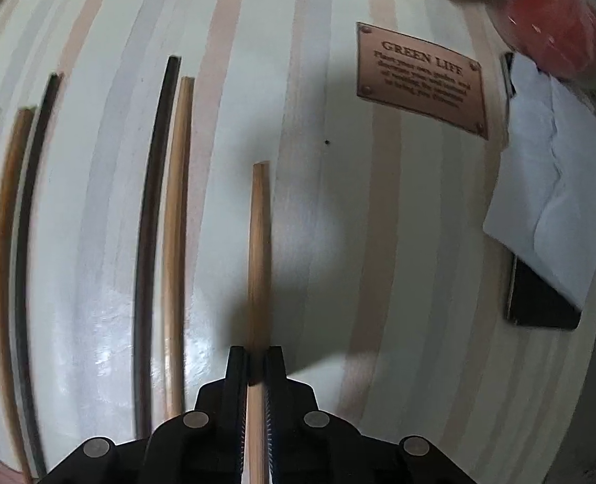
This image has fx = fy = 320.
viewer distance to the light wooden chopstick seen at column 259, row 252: 11 cm
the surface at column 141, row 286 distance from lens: 11 cm
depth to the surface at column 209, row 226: 11 cm
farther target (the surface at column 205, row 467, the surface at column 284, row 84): The surface at column 284, row 84
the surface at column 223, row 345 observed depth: 11 cm
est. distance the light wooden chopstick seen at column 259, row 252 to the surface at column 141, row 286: 4 cm
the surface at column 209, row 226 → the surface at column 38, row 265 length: 8 cm
